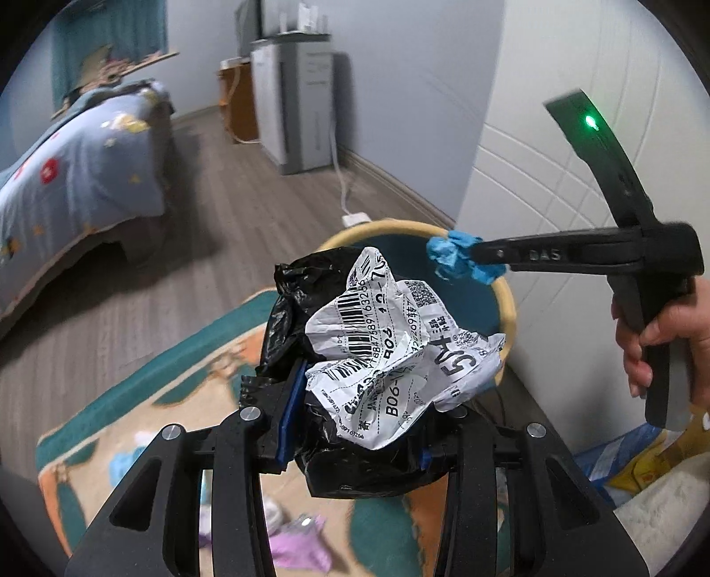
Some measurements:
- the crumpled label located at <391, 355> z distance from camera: 0.088 meters.
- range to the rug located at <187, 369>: 0.246 meters.
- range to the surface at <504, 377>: 0.512 meters.
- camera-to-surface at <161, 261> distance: 0.696 meters.
